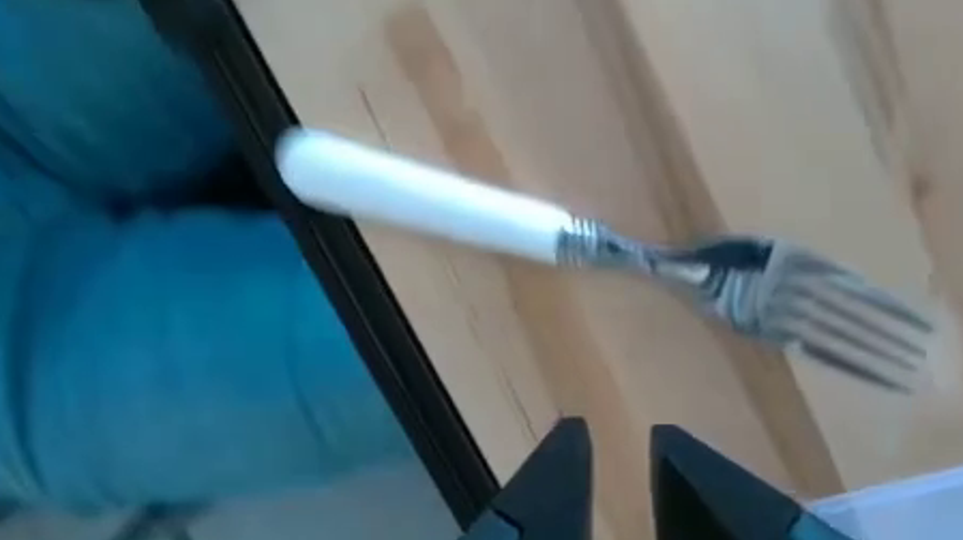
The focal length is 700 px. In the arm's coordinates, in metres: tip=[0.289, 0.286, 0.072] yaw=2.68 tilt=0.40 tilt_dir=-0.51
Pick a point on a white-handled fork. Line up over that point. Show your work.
White-handled fork: at (578, 238)
Going straight down, the gripper lands at: (723, 314)
Gap right in the picture ≈ -0.036 m
Gap up in the picture ≈ 0.017 m
Picture right, in the arm's axes = (cos(yaw), sin(yaw)) = (cos(2.68), sin(2.68)) = (-0.895, 0.445)
Picture up, in the arm's axes = (-sin(yaw), cos(yaw)) = (-0.445, -0.895)
Move = gap right · picture right + gap up · picture up = -0.036 · (-0.895, 0.445) + 0.017 · (-0.445, -0.895) = (0.025, -0.031) m
Target = tip + move = (0.289, 0.286) + (0.025, -0.031) = (0.314, 0.255) m
Length of the move = √(0.025² + (-0.031)²) = 0.040 m
Lined up before moving (within 0.02 m)? 0.040 ≥ 0.02, so no
